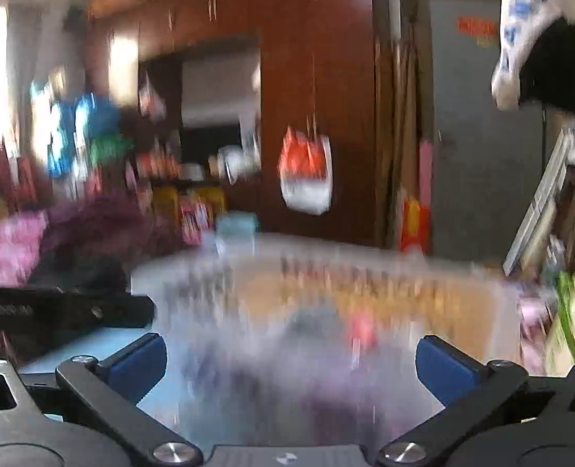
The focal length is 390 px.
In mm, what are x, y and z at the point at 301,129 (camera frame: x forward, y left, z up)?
(2418, -88, 652)

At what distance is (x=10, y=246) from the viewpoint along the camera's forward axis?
1416 mm

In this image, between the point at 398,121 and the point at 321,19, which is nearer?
the point at 321,19

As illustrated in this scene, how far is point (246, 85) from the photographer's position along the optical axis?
300.1cm

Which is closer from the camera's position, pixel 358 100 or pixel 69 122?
pixel 358 100

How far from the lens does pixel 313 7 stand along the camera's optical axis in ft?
7.228

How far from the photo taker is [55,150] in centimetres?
288.5

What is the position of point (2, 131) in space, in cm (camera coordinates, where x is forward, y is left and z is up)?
(271.5, 251.5, 91.6)

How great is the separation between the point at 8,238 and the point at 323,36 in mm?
2101

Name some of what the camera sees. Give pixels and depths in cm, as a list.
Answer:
- grey door (476, 129): 224.7 cm
- brown wardrobe (318, 77): 230.0 cm
- hanging red-and-white bag (304, 172): 238.5 cm

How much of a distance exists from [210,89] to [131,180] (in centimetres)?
101.2

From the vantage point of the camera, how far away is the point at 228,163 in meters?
2.691

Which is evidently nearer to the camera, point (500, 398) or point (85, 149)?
point (500, 398)

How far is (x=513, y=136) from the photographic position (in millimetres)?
2158

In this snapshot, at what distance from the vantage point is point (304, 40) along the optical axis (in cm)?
228.0

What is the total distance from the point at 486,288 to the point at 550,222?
1.463 metres

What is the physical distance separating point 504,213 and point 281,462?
8.591 feet

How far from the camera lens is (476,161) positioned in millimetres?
2286
